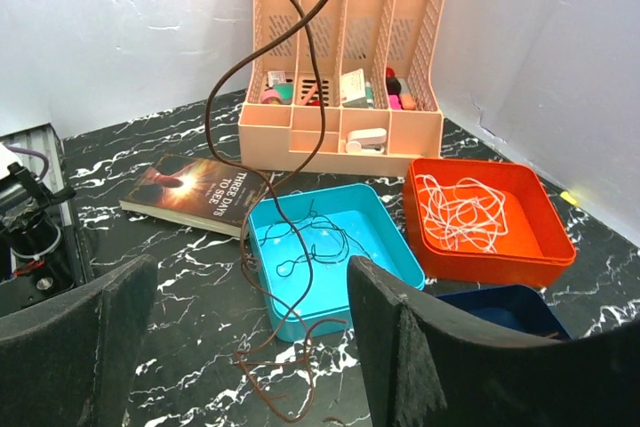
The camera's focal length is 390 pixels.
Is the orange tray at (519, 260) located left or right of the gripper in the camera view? right
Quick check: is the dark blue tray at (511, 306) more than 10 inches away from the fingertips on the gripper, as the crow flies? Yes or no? Yes.
